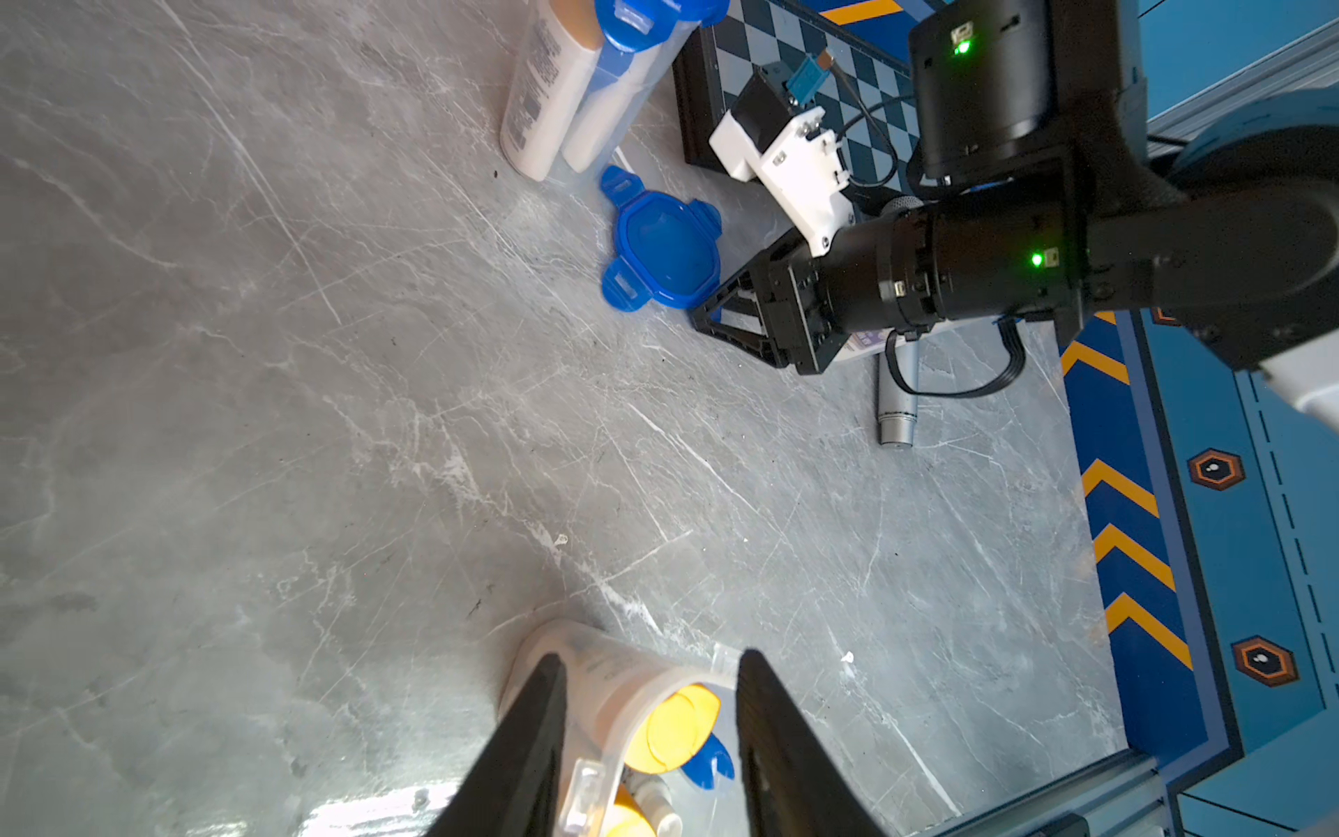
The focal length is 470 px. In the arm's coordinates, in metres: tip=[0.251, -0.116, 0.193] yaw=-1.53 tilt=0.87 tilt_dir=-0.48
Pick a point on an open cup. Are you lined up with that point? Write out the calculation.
Open cup: at (610, 687)
Spot straight below the gripper: (483, 594)
Error right in the image ≈ 0.021 m
Error up in the image ≈ -0.019 m
Image right, in the arm's axes = (cos(yaw), sin(yaw)) = (cos(-1.53), sin(-1.53)) = (0.041, -0.999)
Image up, in the arm's axes = (-sin(yaw), cos(yaw)) = (0.999, 0.041)
Move = error right × image right + error up × image up = 0.021 × (0.041, -0.999) + (-0.019) × (0.999, 0.041) = (-0.018, -0.022) m
Target = tip + move = (0.251, -0.116) + (-0.018, -0.022) = (0.233, -0.138) m
Length of the move = √((-0.018)² + (-0.022)²) = 0.028 m
Lined up (within 0.02 m)? 0.028 ≥ 0.02, so no
